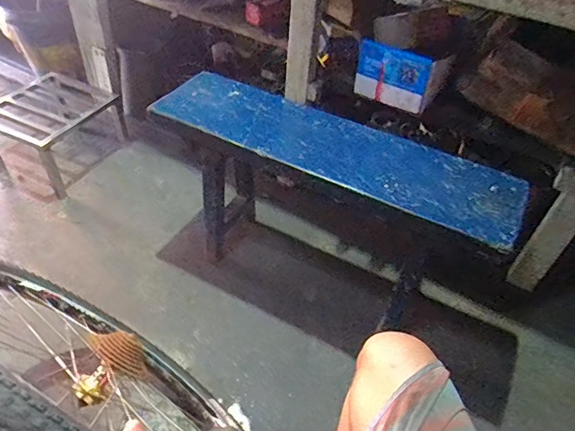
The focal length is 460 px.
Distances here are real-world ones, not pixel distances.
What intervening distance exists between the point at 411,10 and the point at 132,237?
1002mm

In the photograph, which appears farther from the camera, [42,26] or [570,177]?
[42,26]

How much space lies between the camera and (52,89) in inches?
62.99

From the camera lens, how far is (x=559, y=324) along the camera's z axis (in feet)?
4.575

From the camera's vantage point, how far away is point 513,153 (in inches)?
45.40

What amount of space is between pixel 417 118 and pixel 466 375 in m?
0.666

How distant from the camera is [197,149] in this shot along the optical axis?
107.0cm

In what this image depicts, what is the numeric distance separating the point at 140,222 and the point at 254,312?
0.455m

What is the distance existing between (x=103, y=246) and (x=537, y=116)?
1.171 metres

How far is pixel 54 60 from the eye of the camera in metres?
1.669

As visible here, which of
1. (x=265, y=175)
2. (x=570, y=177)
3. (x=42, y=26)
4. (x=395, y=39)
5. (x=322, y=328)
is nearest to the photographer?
(x=570, y=177)

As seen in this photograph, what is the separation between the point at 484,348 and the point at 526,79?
25.27 inches

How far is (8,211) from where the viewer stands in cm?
141.1

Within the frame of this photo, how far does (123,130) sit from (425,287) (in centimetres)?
115.8

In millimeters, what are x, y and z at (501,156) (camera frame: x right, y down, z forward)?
(561, -155, 1193)

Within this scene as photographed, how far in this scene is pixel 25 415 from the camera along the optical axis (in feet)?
1.484

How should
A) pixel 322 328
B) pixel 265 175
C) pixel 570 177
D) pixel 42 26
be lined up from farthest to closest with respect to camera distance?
pixel 42 26 → pixel 265 175 → pixel 322 328 → pixel 570 177

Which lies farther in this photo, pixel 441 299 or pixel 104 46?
pixel 104 46

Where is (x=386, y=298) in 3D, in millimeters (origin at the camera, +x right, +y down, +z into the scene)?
(276, 232, 1274)

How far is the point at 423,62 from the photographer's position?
101.1 centimetres

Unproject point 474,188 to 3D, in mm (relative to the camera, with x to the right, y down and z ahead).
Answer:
(382, -55, 930)

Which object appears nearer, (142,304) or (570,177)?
(570,177)

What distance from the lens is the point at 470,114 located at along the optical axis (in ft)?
3.636
